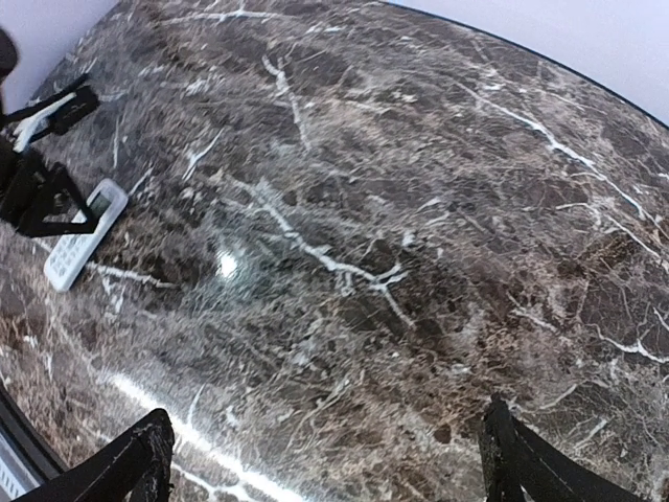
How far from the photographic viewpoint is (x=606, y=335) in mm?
258

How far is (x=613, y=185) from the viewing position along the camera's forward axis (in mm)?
303

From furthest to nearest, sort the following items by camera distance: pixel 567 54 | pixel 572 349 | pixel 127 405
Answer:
pixel 567 54 → pixel 127 405 → pixel 572 349

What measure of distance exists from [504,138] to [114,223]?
0.43 meters

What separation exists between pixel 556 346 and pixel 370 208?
0.21 metres

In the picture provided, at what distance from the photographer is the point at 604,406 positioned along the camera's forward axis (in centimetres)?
23.7

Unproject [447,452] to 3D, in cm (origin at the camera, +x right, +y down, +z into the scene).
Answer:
(10.0, 16.2, 24.7)

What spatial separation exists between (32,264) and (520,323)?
21.48 inches

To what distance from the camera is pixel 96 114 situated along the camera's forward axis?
41.7 cm

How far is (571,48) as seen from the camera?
351mm

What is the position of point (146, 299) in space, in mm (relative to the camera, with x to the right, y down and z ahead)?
(-173, 47, 317)

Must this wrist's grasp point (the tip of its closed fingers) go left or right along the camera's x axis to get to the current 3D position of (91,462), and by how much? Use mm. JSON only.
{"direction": "left", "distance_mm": 53}

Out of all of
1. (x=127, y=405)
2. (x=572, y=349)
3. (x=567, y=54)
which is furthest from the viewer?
(x=567, y=54)

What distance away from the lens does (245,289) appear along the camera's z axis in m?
0.31

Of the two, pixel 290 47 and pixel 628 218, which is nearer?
pixel 628 218

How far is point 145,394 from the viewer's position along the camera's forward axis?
287 millimetres

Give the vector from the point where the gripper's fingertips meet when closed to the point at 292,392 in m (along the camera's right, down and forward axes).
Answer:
(-0.027, 0.064, 0.184)

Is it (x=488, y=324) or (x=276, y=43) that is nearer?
(x=488, y=324)

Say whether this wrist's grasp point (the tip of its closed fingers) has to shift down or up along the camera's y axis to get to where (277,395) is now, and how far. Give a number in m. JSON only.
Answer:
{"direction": "down", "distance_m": 0.067}

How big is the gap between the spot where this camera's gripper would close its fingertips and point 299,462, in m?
0.20

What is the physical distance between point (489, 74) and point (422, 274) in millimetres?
267

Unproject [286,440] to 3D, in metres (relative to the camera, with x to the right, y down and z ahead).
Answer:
(-0.031, 0.155, 0.264)

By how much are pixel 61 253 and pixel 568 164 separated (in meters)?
0.56

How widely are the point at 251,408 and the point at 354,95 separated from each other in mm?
330

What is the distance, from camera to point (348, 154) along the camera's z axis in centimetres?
34.3

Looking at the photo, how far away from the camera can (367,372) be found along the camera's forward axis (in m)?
0.28
